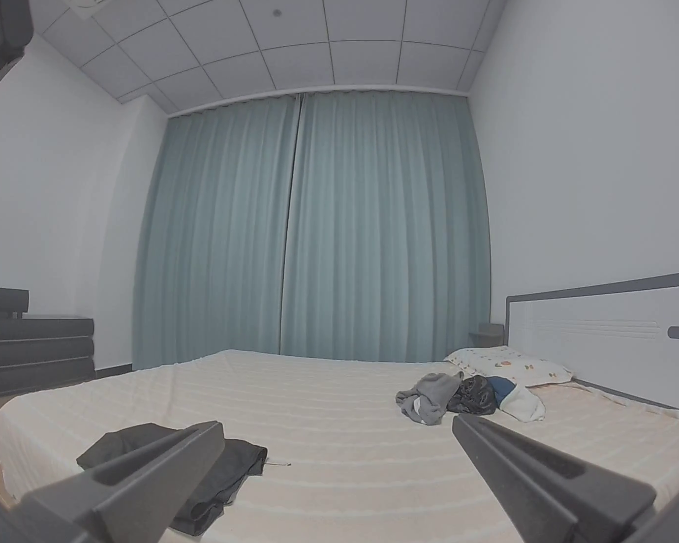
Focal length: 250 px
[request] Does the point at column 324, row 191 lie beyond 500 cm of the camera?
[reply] no
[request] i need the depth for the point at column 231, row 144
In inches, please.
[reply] 90.4 in
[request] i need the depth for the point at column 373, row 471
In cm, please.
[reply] 41.3 cm
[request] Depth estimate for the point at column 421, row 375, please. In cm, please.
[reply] 120.8 cm
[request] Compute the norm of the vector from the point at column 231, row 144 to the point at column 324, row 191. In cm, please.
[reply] 113.6 cm
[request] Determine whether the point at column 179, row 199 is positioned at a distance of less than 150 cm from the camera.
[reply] no
